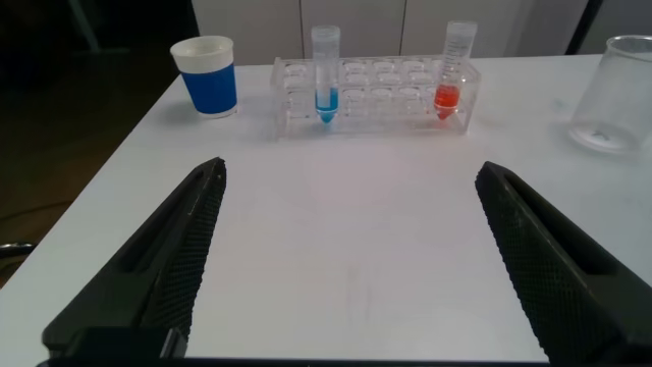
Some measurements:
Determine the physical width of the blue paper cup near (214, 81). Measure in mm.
About 62 mm.
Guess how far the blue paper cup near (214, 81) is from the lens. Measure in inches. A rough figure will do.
About 17 in.
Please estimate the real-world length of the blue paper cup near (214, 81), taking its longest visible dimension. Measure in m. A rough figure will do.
About 0.11 m.
